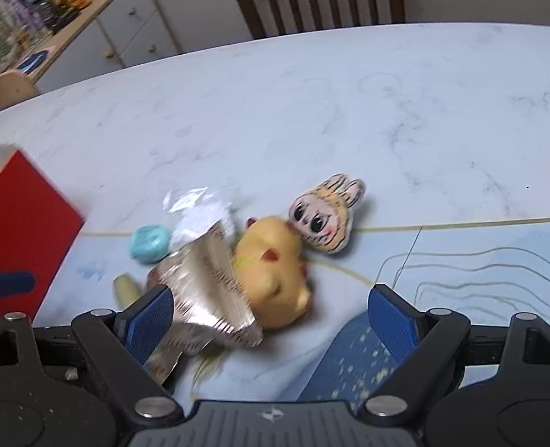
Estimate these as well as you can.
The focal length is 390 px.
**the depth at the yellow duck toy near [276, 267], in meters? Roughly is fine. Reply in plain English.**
The yellow duck toy near [276, 267] is at a depth of 0.23 m.

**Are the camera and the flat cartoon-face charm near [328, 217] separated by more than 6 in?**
yes

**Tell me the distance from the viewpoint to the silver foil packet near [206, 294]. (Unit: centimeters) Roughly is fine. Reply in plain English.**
The z-distance from the camera to the silver foil packet near [206, 294] is 23 cm.

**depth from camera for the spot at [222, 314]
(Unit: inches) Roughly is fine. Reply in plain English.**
From where the picture was taken, the spot at [222, 314] is about 9 in away.

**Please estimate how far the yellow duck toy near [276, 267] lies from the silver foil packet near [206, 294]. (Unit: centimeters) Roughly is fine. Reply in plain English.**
Measured point to point, the yellow duck toy near [276, 267] and the silver foil packet near [206, 294] are 4 cm apart.

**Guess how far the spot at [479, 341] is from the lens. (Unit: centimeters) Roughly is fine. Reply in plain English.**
The range from the camera to the spot at [479, 341] is 8 cm.

